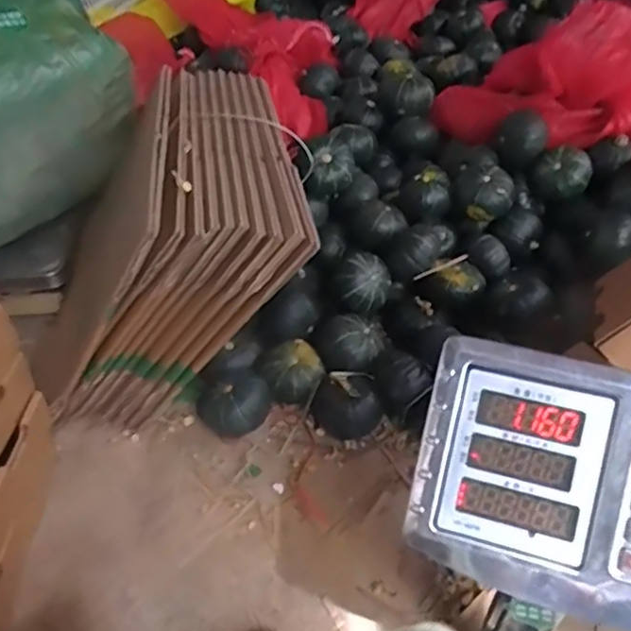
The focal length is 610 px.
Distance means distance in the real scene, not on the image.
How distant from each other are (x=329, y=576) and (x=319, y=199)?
0.647 meters

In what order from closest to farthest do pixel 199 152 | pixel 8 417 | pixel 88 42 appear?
pixel 8 417 → pixel 199 152 → pixel 88 42

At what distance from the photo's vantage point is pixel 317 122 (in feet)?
4.239

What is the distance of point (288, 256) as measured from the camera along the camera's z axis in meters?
0.721

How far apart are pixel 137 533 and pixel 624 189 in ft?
2.908

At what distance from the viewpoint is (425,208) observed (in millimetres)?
993

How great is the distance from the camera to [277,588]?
2.282 feet

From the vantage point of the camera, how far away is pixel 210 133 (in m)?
0.910

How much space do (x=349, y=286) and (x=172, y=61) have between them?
822 mm

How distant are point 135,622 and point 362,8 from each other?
1.523 metres

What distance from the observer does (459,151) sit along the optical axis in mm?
1146

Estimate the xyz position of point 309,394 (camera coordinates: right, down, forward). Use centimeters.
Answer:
(-0.9, 11.5, 88.2)

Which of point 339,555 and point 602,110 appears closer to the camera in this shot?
point 339,555

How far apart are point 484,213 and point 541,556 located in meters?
0.682

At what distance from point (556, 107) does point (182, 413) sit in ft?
2.683

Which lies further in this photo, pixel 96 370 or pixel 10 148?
pixel 10 148

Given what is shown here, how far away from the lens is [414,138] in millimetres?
1177

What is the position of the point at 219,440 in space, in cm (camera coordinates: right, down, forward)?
(-13.5, 17.6, 85.0)

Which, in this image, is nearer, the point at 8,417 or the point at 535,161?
the point at 8,417

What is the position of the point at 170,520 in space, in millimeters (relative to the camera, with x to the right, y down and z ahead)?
(-184, 260, 767)

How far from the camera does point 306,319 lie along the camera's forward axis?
930 mm

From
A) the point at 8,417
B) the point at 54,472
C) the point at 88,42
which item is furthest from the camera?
the point at 88,42

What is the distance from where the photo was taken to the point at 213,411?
32.45 inches
